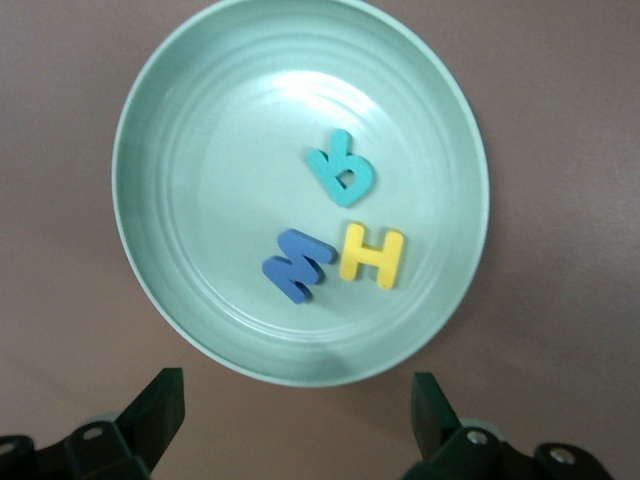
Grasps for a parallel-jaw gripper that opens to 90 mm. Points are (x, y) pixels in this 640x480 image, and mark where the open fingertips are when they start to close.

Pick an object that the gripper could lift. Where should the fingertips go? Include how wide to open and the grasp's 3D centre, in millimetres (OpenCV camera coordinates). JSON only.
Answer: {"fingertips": [[299, 177], [384, 164]], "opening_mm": 46, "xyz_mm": [9, -38, 203]}

